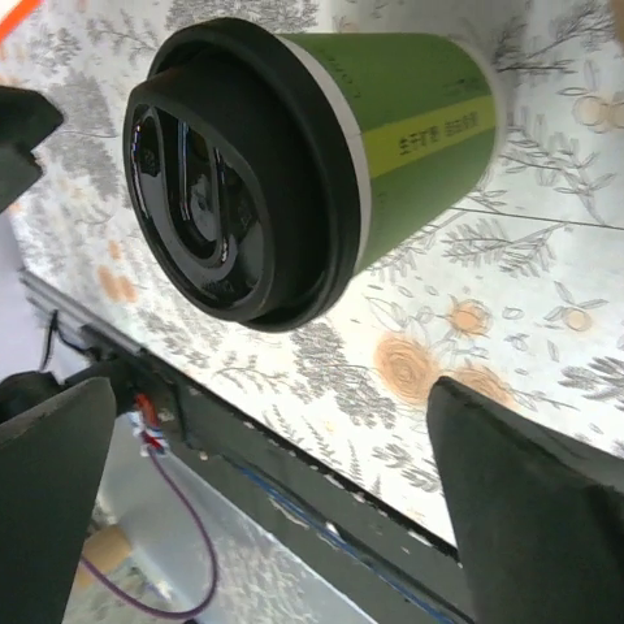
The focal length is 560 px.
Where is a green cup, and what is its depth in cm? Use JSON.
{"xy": [310, 139], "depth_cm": 12.8}
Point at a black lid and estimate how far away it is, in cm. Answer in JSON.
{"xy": [237, 156], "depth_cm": 13.0}
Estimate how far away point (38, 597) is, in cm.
10.3
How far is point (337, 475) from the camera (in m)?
0.394
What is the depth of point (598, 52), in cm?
17.7
